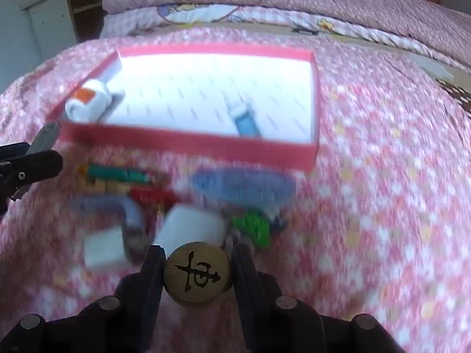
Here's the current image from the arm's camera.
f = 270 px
In the real world, how wide is the round wooden disc seen at [197, 273]?
Answer:
2.8 centimetres.
I'd like the distance from the camera to the round wooden disc seen at [197, 273].
Answer:
10.8 centimetres.
